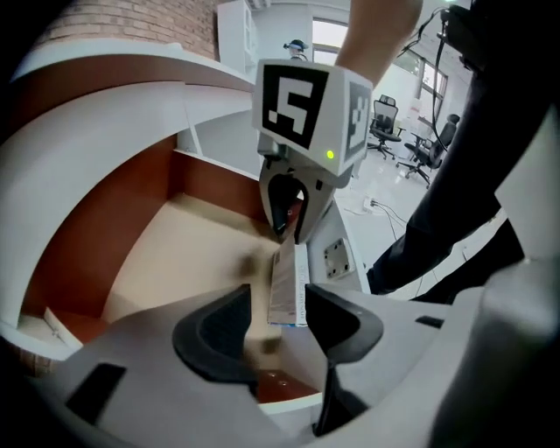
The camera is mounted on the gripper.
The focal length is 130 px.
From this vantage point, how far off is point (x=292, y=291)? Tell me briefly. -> Around 14.1 centimetres.
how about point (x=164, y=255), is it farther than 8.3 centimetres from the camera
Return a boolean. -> True
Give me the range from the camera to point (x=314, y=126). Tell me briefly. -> That's 7.5 centimetres.
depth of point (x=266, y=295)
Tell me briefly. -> 18.5 centimetres from the camera.
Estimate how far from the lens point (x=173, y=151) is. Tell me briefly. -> That's 17.5 centimetres.
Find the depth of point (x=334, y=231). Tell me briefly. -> 15.8 centimetres or so.
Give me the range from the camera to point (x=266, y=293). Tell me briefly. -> Looks like 18.7 centimetres.
